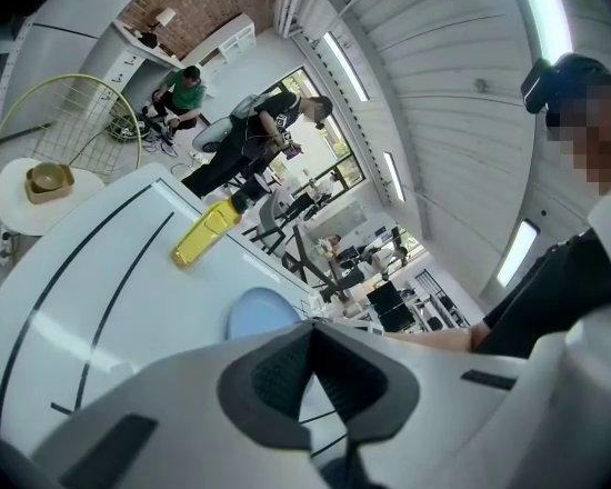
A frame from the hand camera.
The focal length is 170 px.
Operator: Estimate the camera's range to the spot at pixel (263, 110).
Robot: 3.1 feet.
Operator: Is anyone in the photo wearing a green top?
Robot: Yes, someone is.
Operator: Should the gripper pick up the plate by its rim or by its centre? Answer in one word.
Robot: Rim
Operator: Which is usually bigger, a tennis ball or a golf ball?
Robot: A tennis ball is bigger than a golf ball.
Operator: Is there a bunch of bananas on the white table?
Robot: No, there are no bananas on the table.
